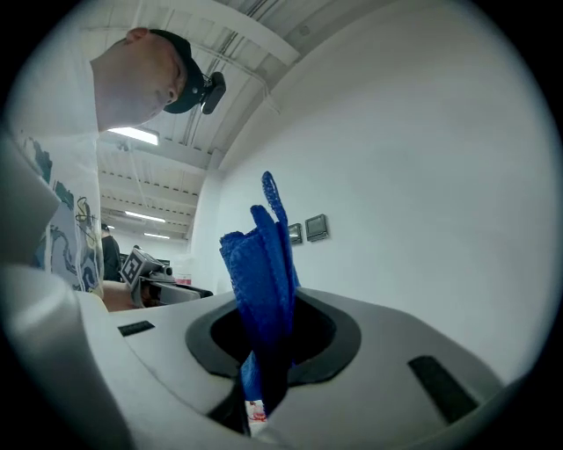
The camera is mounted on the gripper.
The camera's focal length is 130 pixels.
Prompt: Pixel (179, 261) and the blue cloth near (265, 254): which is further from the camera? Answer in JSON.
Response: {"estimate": "pixel (179, 261)"}

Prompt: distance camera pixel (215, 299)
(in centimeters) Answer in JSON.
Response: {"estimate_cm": 7.5}

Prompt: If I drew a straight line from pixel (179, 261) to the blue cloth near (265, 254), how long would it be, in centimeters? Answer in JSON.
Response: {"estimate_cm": 128.1}

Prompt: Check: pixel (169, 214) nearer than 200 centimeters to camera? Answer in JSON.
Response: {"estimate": false}

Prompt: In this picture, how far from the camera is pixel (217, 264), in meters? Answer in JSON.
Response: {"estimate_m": 1.418}

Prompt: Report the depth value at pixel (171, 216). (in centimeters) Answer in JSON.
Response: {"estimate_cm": 391.8}

